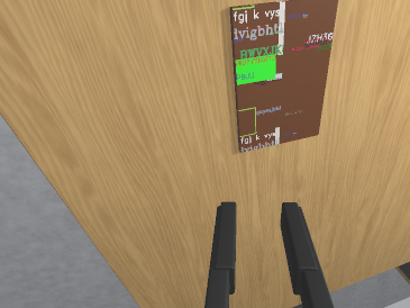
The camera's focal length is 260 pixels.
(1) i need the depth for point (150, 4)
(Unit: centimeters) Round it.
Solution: 32
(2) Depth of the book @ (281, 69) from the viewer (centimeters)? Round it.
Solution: 38
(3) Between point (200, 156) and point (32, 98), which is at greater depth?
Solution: point (200, 156)
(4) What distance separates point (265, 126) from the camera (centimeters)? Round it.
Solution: 44
